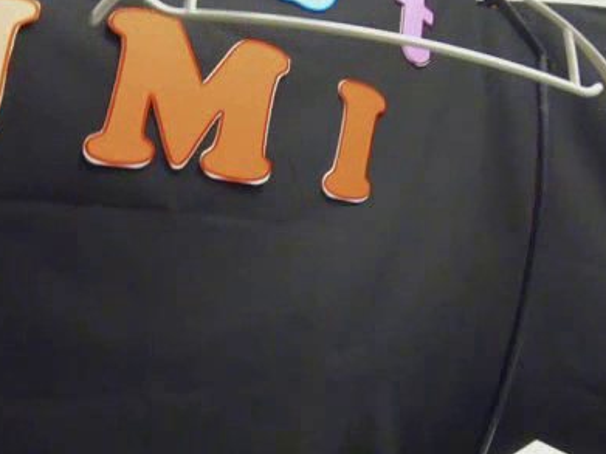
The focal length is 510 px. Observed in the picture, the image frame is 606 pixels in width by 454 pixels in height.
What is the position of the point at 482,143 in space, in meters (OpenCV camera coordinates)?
(0.467, -0.256, 1.209)

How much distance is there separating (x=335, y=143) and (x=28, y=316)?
0.650 meters

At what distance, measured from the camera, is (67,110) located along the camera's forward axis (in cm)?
66.9

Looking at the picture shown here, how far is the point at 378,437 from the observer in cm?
108.5

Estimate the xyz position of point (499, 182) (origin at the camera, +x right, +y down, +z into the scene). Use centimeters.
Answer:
(52.3, -15.3, 124.4)

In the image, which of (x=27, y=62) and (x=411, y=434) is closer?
(x=27, y=62)

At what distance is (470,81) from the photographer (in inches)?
46.80

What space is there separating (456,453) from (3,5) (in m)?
1.605

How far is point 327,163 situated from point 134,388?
1.905 feet

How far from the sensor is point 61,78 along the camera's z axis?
0.660 m

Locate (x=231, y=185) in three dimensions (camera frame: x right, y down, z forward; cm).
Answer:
(-11.7, -8.1, 82.8)

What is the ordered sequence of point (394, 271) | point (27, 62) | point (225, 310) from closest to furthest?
point (27, 62) → point (225, 310) → point (394, 271)

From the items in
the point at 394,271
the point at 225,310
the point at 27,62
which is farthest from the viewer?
the point at 394,271

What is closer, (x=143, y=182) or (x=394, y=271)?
(x=143, y=182)

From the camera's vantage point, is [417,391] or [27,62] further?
[417,391]

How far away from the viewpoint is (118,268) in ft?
2.376

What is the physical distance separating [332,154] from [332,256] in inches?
8.71

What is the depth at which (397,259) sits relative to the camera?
3.473 ft

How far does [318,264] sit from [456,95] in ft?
2.035

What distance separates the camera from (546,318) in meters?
1.139

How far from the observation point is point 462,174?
46.13 inches

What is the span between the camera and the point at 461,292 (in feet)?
3.906

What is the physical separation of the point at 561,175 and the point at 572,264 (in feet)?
0.799
